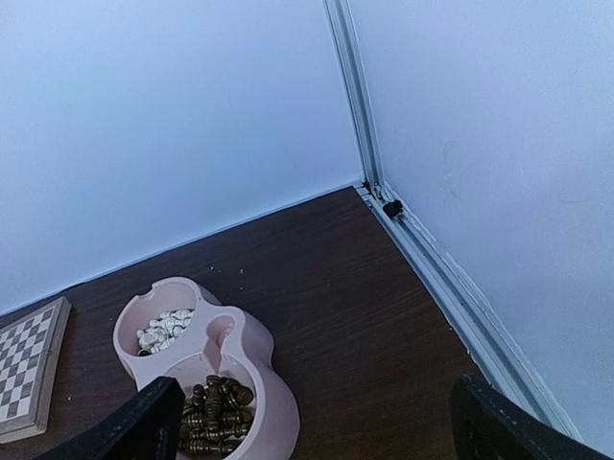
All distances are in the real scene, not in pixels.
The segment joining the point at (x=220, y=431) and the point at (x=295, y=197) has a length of 17.3 inches.
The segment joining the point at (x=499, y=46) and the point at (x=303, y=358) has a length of 13.4 inches.
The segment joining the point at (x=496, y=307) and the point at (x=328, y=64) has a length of 17.3 inches.
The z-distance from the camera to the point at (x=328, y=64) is 19.5 inches.
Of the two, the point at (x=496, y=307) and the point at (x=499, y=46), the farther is the point at (x=496, y=307).
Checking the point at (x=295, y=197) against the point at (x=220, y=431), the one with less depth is the point at (x=220, y=431).
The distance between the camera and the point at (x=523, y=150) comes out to 8.2 inches.
